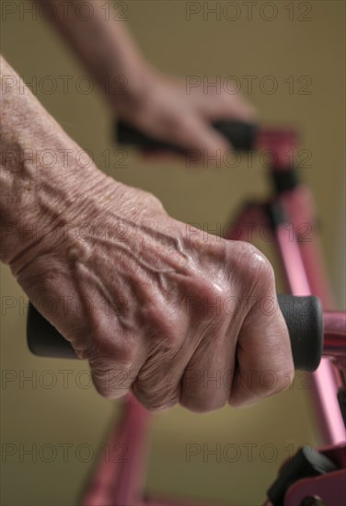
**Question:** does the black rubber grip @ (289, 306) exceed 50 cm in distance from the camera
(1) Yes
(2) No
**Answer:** (2) No

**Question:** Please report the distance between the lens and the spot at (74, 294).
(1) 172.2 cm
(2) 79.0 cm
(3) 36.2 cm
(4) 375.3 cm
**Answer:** (3) 36.2 cm

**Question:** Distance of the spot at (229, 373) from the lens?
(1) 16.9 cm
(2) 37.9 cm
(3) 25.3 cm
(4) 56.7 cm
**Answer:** (2) 37.9 cm

